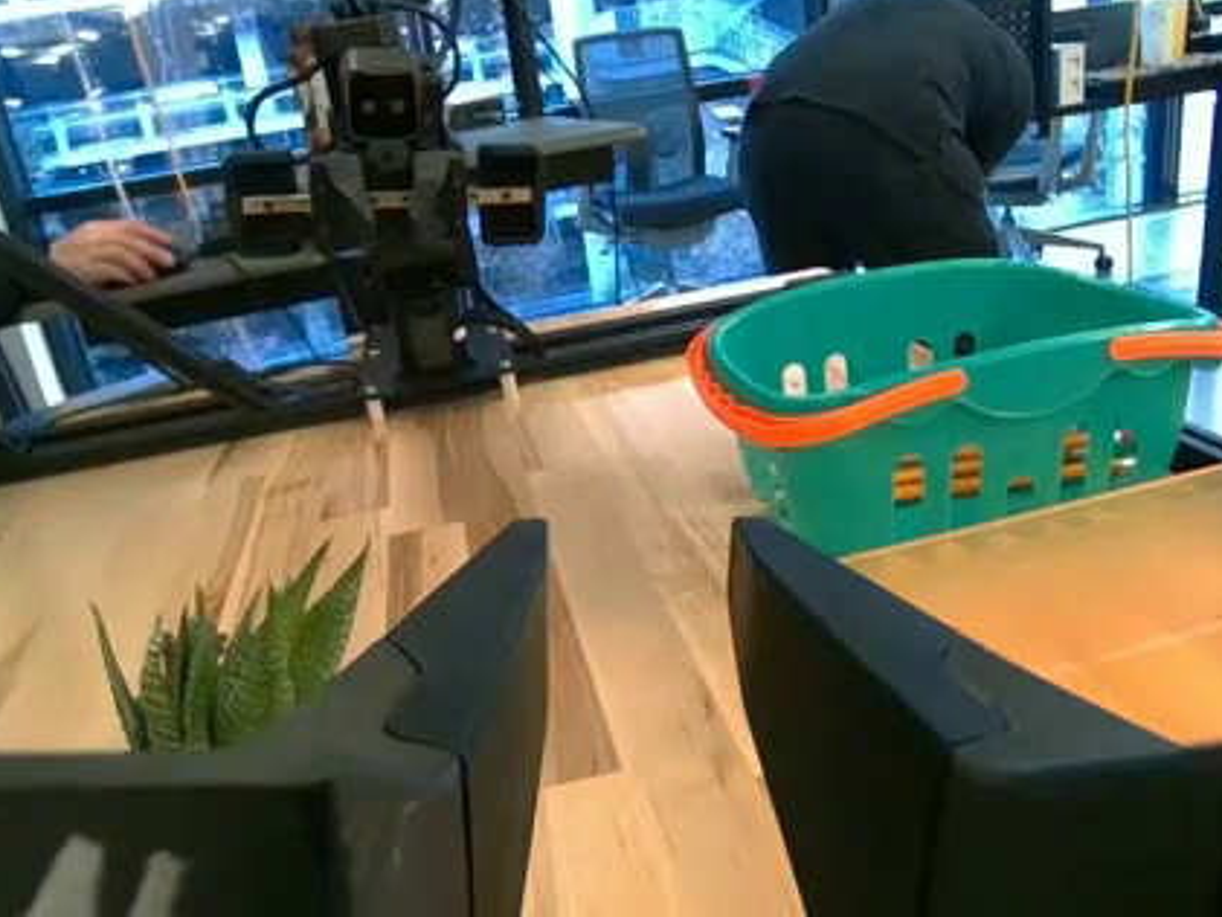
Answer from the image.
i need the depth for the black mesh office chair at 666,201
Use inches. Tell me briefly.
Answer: Estimated at 138.3 in.
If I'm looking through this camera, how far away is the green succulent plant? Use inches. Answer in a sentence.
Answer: The green succulent plant sits about 9.8 in away.
